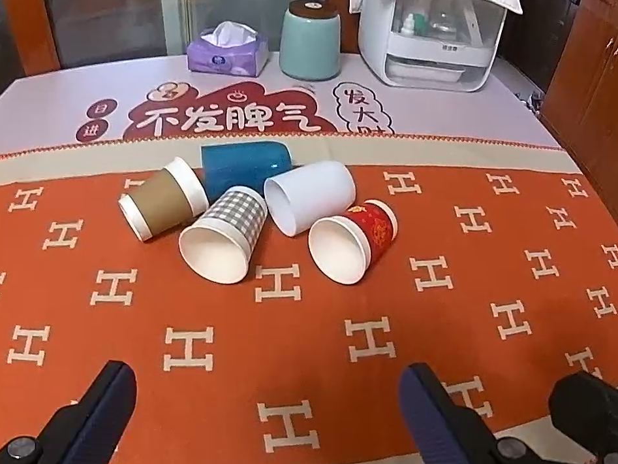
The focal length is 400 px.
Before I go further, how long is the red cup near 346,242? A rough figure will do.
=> Approx. 10 cm.
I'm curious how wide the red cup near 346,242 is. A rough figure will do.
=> Approx. 6 cm.
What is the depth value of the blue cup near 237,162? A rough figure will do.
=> Approx. 45 cm.
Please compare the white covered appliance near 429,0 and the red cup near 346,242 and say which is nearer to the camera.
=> The red cup.
